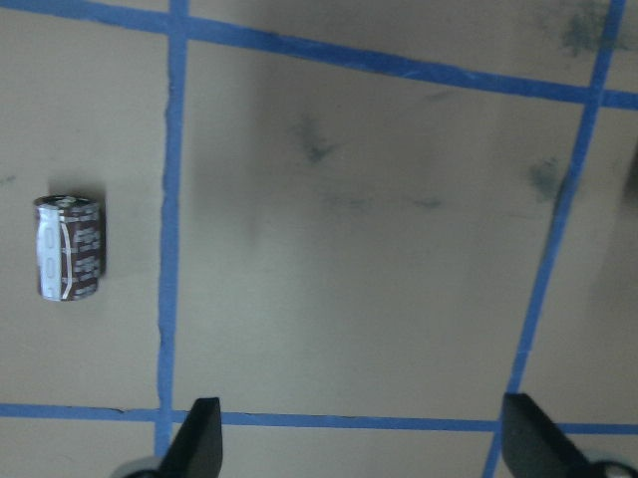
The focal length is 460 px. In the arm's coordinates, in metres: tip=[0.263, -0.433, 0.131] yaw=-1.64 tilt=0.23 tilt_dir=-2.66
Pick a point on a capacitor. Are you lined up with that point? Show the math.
Capacitor: pixel (67, 238)
Where the gripper would land: (315, 271)
Gap right in the image ~ -0.128 m
Gap up in the image ~ 0.037 m
Image right, in the arm's axes = (cos(yaw), sin(yaw)) = (cos(-1.64), sin(-1.64)) = (-0.069, -0.998)
Image up, in the arm's axes = (-sin(yaw), cos(yaw)) = (0.998, -0.069)
Move = gap right * image right + gap up * image up = -0.128 * (-0.069, -0.998) + 0.037 * (0.998, -0.069) = (0.046, 0.125) m
New position = tip + move = (0.263, -0.433) + (0.046, 0.125) = (0.309, -0.308) m
Length of the move = sqrt(0.046**2 + 0.125**2) = 0.133 m
Lined up (within 0.02 m)? 0.133 >= 0.02, so no
